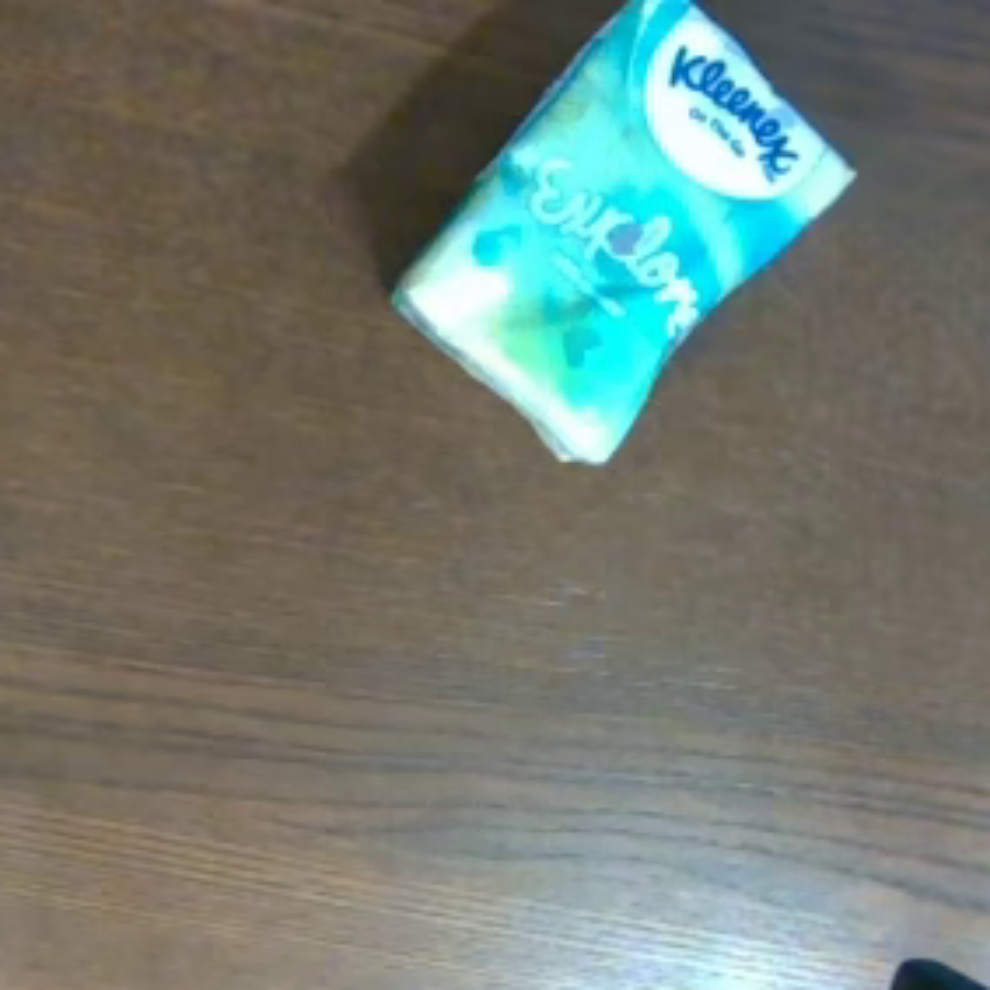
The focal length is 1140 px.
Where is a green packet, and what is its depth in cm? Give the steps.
Position in the image: (662, 176)
Edges: (484, 379), (758, 70)
Apparent size = √((758 - 484)² + (379 - 70)²) = 413 px
Real size ≈ 7.4 cm
Distance from the camera = focal length · real size / apparent size = 1140 · 7.4 / 413 = 20.4 cm
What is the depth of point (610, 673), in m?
0.262
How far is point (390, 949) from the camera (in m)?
0.277
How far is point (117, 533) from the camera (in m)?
0.251
